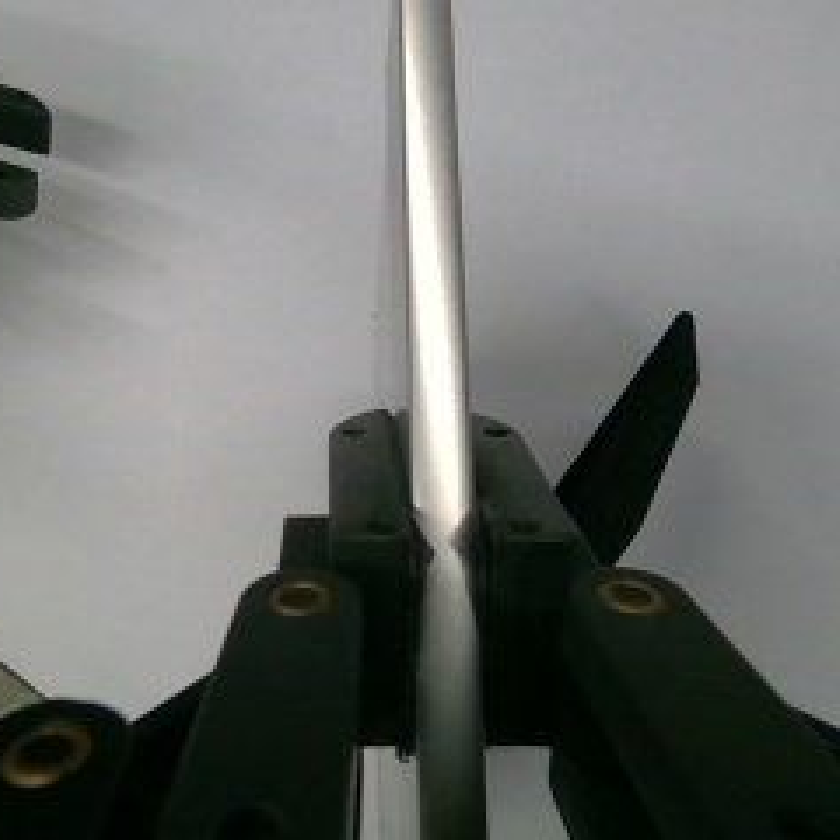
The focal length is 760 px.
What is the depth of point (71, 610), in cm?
29.6
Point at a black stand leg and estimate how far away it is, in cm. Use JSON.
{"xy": [635, 428], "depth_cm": 23.7}
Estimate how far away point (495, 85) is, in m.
0.290
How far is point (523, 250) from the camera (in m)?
0.271
